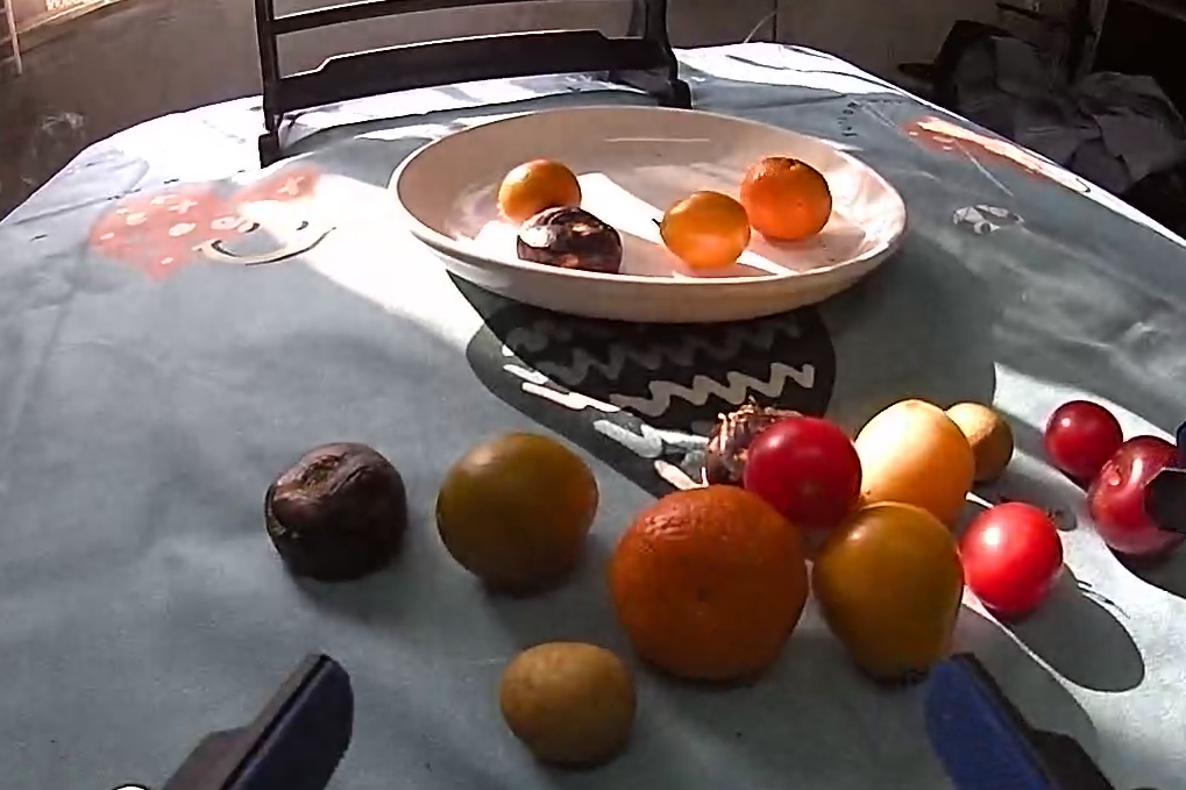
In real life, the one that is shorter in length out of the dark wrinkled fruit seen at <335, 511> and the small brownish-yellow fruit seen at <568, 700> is the small brownish-yellow fruit.
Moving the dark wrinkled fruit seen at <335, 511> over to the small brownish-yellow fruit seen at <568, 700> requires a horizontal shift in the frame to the right.
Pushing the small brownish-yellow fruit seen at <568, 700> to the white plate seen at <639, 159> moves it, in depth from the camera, farther
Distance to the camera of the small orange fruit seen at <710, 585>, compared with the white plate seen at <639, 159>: closer.
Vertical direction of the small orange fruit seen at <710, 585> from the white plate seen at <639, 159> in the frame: down
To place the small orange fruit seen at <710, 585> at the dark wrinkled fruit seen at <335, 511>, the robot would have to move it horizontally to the left in the image.
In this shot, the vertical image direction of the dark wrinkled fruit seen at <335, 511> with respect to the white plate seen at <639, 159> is down.
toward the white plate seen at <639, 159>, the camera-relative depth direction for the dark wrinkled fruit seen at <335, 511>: farther
